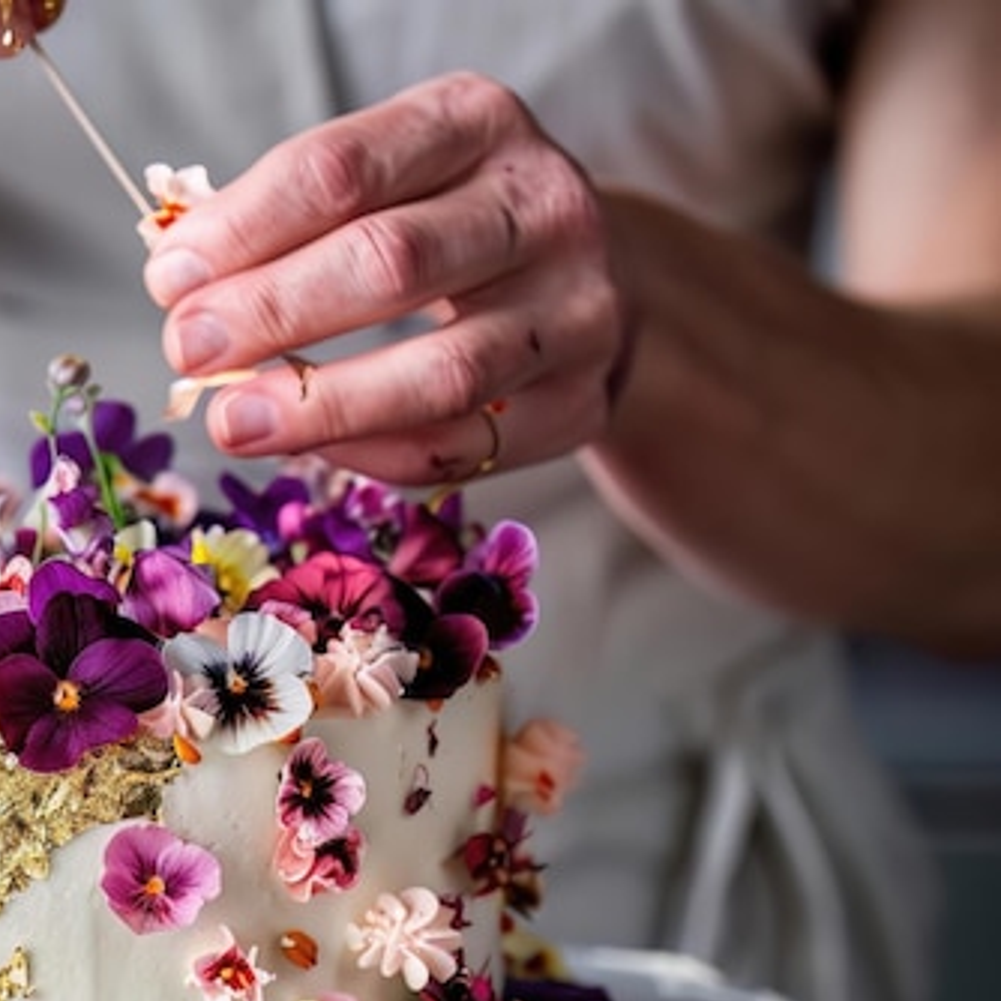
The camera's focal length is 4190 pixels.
<question>Pixel column 915, row 406 or pixel column 34, row 951, farther from camera?</question>
<answer>Pixel column 915, row 406</answer>
<question>How far does the camera sit from pixel column 193, row 214?</question>
<answer>974 mm</answer>
<question>Any idea how far the edible flower at column 64, row 672 is from the cake at column 91, row 852?</question>
<answer>44 mm</answer>
<question>Check whether the distance from the camera to the cake at column 91, row 852 is below 700 mm. Reply YES or NO.</question>
<answer>NO</answer>
<question>If I'm looking through this camera, how far away is the edible flower at column 64, row 672?</question>
<answer>918 mm</answer>
<question>How far is it from pixel column 262, row 292 over to pixel column 915, row 406?</question>
<answer>347 mm</answer>
<question>distance camera pixel column 262, row 292</question>
<answer>963 mm</answer>
